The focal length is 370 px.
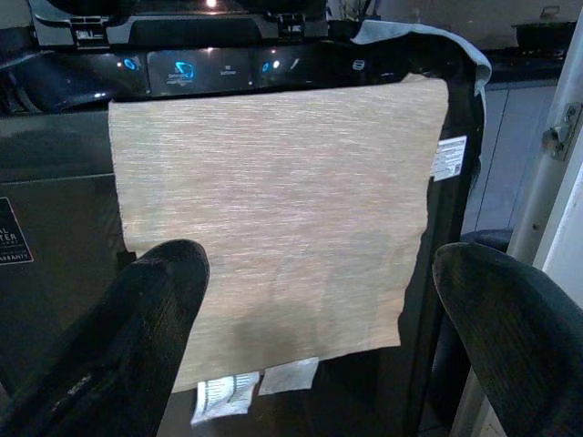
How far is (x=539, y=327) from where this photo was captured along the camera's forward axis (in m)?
0.063

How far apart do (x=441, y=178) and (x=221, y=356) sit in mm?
288

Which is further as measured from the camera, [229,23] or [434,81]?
[229,23]

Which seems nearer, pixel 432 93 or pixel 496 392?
pixel 496 392

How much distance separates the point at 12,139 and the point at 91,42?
0.369 metres

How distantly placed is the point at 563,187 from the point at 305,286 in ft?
0.971

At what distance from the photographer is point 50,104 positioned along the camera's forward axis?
0.478m

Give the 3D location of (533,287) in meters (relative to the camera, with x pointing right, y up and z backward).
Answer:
(0.045, -0.013, -0.070)

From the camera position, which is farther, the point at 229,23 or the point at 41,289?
the point at 229,23

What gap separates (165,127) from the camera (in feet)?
0.877

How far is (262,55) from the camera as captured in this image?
628 mm

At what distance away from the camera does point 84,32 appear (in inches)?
20.69

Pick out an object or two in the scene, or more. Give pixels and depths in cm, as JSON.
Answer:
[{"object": "control panel", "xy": [205, 66], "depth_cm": 61.2}]

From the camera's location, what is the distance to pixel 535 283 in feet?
0.232

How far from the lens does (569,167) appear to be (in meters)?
0.380

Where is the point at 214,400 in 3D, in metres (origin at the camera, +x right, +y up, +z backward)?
(-0.081, -0.183, -0.373)

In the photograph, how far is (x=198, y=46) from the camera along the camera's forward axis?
59.5 centimetres
